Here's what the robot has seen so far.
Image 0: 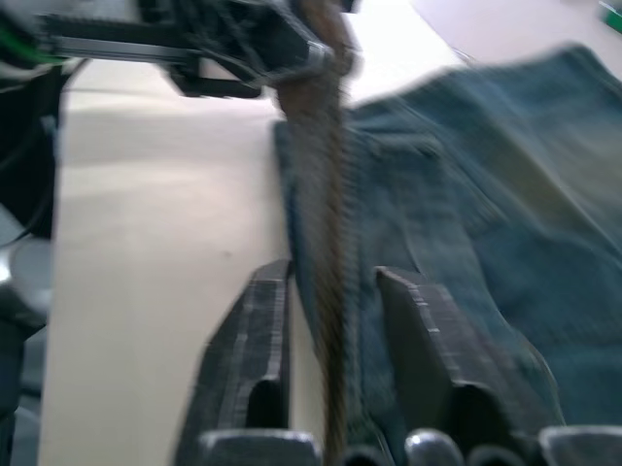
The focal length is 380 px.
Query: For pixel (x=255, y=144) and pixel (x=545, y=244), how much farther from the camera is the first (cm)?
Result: 7.1 centimeters
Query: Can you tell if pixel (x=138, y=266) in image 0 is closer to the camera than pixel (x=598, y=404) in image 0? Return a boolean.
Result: False
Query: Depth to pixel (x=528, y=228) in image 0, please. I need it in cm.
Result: 25.9 centimeters
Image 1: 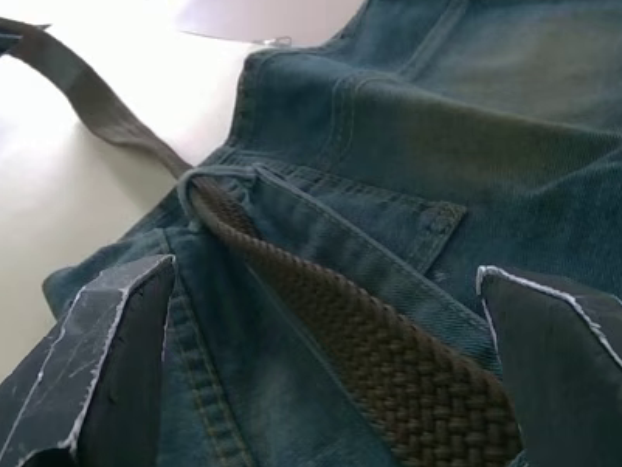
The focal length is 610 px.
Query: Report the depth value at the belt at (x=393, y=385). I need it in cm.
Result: 18.1 centimeters
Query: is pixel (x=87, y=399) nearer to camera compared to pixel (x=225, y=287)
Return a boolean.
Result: True
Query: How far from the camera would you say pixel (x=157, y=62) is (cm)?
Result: 49.4 centimeters
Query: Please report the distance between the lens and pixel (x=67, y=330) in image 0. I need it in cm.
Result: 22.5 centimeters
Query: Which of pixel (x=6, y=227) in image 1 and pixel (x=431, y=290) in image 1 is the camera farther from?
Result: Pixel (x=6, y=227) in image 1
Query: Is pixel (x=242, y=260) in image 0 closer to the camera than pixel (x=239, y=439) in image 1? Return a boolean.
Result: False
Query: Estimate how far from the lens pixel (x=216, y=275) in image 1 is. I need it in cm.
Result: 24.9 centimeters
